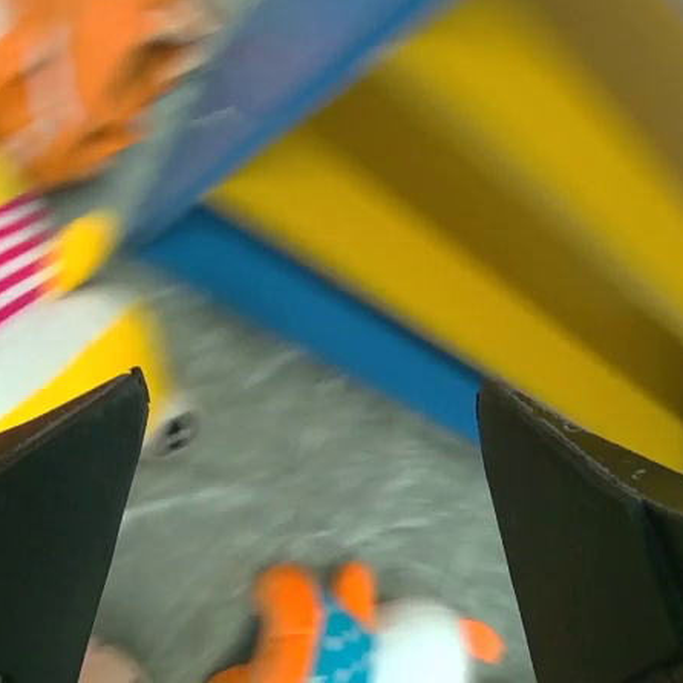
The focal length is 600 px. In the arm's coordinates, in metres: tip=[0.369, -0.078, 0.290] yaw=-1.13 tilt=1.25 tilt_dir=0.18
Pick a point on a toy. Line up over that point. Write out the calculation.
Toy: pixel (322, 636)
Where the gripper would land: (42, 444)
Gap right in the image ≈ 0.155 m
Gap up in the image ≈ -0.108 m
Image right, in the arm's axes = (cos(yaw), sin(yaw)) = (cos(-1.13), sin(-1.13)) = (0.427, -0.904)
Image up, in the arm's axes = (-sin(yaw), cos(yaw)) = (0.904, 0.427)
Move = gap right · image right + gap up · image up = 0.155 · (0.427, -0.904) + (-0.108) · (0.904, 0.427) = (-0.031, -0.186) m
New position = tip + move = (0.369, -0.078) + (-0.031, -0.186) = (0.338, -0.264) m
Length of the move = √((-0.031)² + (-0.186)²) = 0.189 m
Lined up to begin with (within 0.02 m)? 0.189 ≥ 0.02, so no
